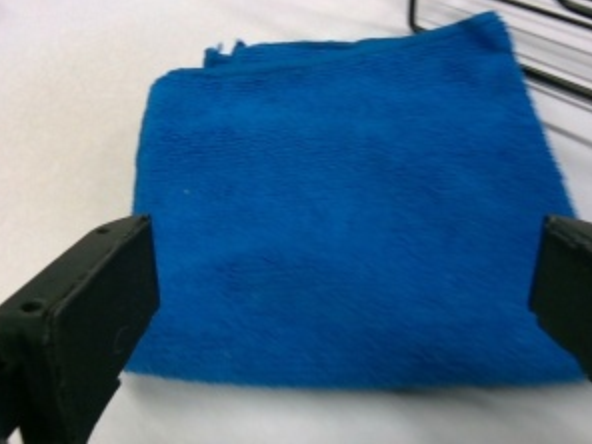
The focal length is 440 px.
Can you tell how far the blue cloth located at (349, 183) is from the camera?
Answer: 167 mm.
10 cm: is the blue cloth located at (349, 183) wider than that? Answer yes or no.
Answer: Yes.
